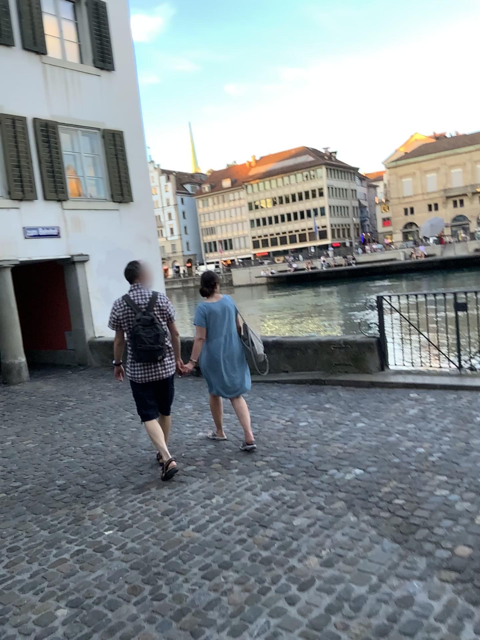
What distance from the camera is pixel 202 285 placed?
472 cm

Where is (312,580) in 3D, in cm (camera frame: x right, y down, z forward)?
(35, 127, 254)

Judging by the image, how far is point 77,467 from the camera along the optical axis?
4488 millimetres

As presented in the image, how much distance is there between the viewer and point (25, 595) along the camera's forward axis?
265 centimetres

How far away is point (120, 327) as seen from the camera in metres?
4.12

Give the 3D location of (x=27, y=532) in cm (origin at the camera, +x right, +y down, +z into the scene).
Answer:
(-133, 138, 337)

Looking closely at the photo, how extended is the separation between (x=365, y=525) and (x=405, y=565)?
0.45m

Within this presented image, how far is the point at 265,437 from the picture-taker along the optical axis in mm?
4891

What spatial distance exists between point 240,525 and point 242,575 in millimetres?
563

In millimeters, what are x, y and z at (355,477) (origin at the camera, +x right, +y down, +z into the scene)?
(814, 1154, 3742)

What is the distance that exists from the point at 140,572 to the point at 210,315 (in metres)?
2.33

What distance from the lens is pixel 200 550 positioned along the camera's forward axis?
2938 mm

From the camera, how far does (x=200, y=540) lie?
10.0 feet

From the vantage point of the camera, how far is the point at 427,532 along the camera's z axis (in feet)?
9.44

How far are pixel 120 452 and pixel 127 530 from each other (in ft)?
5.16

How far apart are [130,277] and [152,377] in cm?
80

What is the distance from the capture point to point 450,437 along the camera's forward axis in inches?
174
